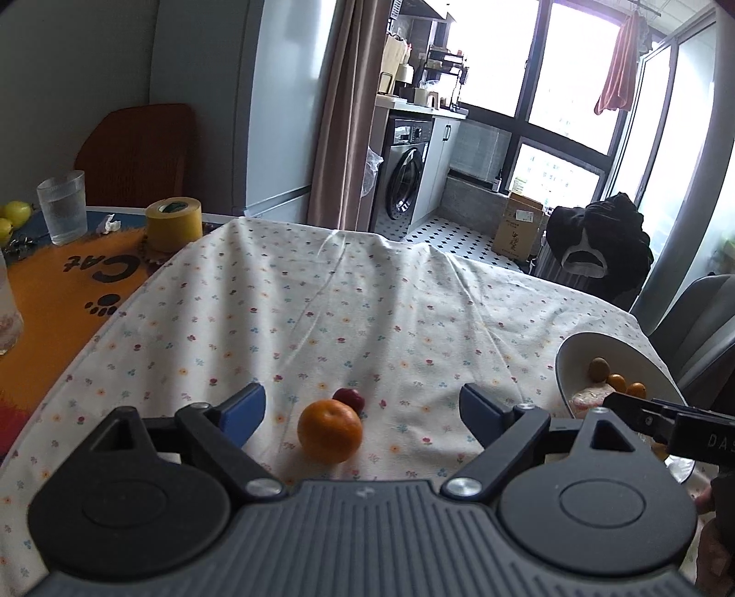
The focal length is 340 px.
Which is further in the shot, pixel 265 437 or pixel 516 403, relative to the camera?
pixel 516 403

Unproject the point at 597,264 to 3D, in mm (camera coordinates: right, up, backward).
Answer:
(839, 150, -1016)

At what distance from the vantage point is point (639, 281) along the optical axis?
92.9 centimetres

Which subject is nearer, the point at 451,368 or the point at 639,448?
the point at 639,448

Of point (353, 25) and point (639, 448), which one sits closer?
point (639, 448)

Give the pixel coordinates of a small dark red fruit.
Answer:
[348,398]

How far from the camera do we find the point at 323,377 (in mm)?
278

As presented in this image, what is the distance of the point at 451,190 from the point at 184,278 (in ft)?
8.87

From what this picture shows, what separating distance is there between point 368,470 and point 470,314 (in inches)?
9.16

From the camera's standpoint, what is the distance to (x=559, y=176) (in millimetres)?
2305

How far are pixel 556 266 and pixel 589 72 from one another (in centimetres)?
197.4

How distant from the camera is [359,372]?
0.29 metres

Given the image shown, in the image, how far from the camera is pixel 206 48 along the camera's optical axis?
2.270 ft

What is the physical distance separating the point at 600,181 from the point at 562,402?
2.69 meters

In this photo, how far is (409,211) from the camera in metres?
2.10

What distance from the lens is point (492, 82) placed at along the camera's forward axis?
2200 mm

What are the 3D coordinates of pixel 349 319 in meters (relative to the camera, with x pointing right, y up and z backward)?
(-0.015, -0.013, -0.344)

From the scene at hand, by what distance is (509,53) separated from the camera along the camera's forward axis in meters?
1.99

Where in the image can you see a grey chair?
(698, 331)

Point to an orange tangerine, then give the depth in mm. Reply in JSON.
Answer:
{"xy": [330, 430], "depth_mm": 202}
